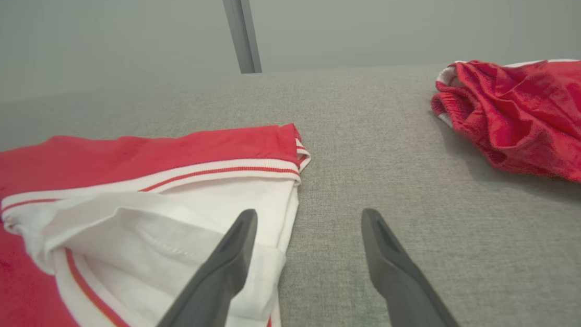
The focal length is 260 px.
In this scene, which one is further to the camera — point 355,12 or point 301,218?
point 355,12

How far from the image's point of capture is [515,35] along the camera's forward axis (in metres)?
0.55

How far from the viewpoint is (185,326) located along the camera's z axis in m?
0.06

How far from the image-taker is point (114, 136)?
0.815 ft

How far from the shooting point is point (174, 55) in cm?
69.8

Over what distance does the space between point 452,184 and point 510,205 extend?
3.4 centimetres

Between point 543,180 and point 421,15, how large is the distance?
0.53 metres

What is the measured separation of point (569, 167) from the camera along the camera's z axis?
0.448 ft

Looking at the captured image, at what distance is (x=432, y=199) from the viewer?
0.15m

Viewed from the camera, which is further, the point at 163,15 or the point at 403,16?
the point at 163,15

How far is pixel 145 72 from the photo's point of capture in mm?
733

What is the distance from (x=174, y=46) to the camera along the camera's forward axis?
2.244 ft

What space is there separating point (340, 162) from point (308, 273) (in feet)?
0.29

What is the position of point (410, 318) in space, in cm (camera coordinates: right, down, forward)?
(3.2, 4.1, 6.2)

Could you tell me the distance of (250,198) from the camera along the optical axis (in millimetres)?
153

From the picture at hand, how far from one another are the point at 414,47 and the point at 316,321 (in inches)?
25.60

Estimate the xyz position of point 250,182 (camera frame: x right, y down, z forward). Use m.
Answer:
(-0.025, 0.012, 0.161)

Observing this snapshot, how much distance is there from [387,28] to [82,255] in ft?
2.14

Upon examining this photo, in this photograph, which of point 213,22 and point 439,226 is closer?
point 439,226

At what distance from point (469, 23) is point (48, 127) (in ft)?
2.43

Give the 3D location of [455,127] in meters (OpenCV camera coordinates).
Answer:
(0.117, -0.025, 0.179)

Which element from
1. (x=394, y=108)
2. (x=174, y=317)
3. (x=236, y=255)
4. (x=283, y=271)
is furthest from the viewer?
(x=394, y=108)

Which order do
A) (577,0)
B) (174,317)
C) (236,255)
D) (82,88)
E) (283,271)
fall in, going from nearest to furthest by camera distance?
(174,317), (236,255), (283,271), (577,0), (82,88)
